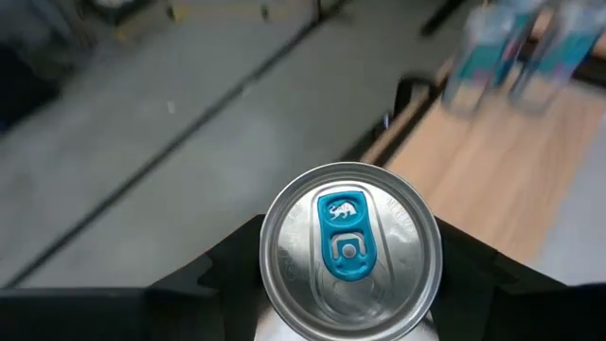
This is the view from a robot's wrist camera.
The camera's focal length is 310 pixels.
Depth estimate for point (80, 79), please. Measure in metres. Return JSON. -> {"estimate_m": 2.179}
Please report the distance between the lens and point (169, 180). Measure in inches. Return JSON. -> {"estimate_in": 62.6}
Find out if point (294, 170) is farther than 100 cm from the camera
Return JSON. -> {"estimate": true}
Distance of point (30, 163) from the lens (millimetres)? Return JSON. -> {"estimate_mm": 1808}
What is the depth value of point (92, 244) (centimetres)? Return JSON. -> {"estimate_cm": 145.2}
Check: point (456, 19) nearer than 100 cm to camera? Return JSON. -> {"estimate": false}
